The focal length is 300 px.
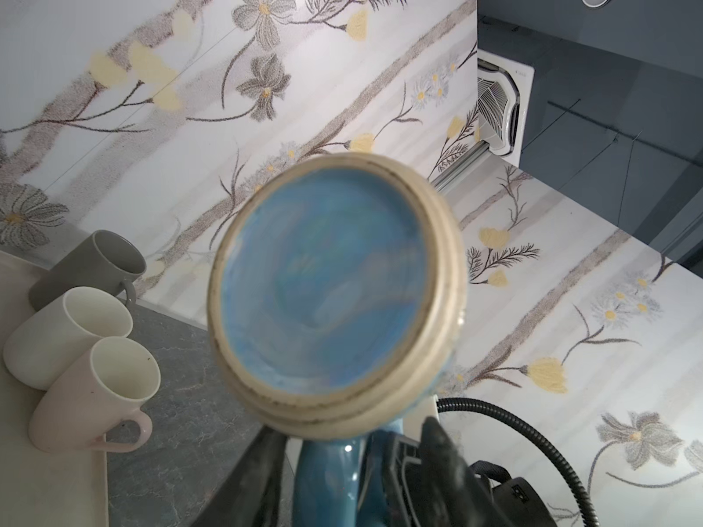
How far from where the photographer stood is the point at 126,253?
0.461m

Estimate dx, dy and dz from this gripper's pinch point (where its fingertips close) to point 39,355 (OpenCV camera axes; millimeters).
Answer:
(-344, 45, 233)

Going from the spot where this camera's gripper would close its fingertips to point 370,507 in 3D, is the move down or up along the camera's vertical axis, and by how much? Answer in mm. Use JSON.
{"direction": "down", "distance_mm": 40}

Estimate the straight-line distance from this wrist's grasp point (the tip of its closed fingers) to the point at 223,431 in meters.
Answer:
0.578

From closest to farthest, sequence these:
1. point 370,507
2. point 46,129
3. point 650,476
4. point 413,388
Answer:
point 413,388, point 370,507, point 46,129, point 650,476

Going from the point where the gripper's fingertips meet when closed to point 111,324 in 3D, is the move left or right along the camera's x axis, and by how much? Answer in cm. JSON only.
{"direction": "left", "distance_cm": 32.0}

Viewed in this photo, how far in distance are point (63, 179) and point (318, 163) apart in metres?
0.556

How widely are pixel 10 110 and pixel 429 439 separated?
58.9cm

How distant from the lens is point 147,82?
43.3 cm

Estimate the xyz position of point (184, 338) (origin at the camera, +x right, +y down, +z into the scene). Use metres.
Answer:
(-0.355, 0.150, 0.632)

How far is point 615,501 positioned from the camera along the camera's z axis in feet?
1.747

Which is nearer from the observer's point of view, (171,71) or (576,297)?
(171,71)

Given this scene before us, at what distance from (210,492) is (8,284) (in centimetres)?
38.6

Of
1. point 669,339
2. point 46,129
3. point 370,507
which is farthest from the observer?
point 669,339

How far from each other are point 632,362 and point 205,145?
0.930m

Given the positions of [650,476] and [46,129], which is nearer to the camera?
[46,129]

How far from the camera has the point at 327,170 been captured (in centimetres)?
9.6

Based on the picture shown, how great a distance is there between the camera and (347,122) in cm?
66.0

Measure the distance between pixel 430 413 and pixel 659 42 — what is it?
245.7cm

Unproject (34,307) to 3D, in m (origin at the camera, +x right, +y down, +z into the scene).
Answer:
(-0.425, 0.055, 0.398)

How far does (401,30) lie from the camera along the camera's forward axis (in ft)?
1.961

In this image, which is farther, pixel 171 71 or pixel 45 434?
pixel 171 71

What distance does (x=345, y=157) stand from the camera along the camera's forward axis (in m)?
0.095

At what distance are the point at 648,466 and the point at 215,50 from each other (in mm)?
1002

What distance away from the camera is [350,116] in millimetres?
653

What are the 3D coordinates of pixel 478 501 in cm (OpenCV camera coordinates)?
(2.7, 4.7, 6.2)

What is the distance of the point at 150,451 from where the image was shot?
0.413m
